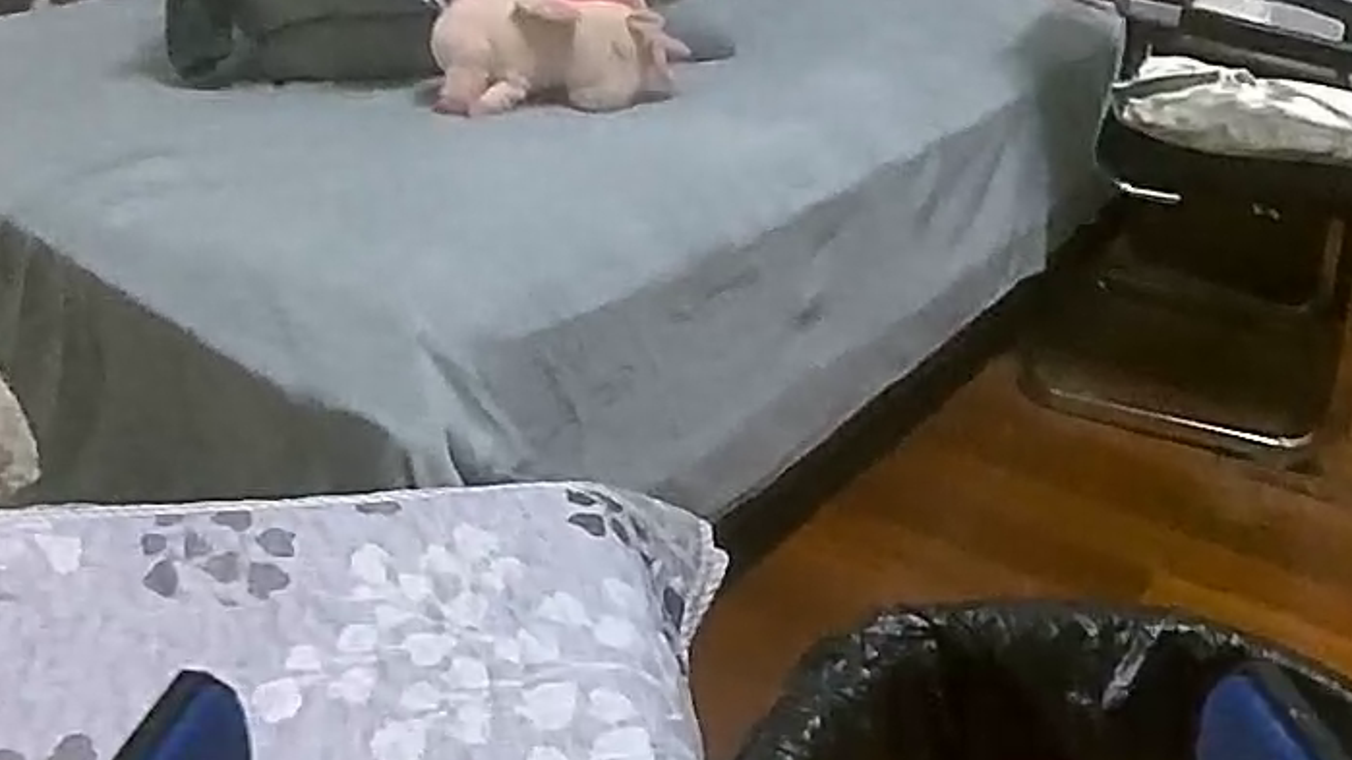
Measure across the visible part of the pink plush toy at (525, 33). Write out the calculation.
Physical size ≈ 28.8 cm
Endpoints: (432, 33), (670, 33)
Size in pixels = 670 − 432 = 238 px
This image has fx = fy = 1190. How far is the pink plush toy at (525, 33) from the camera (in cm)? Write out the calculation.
Distance = focal length × physical size / size in pixels = 1190 × 28.8 / 238 = 144.0 cm
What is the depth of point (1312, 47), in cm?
135.6
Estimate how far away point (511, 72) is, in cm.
138.3
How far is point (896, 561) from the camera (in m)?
1.38
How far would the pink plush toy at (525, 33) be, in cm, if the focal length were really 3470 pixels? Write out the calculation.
Distance = focal length × physical size / size in pixels = 3470 × 28.8 / 238 = 419.9 cm
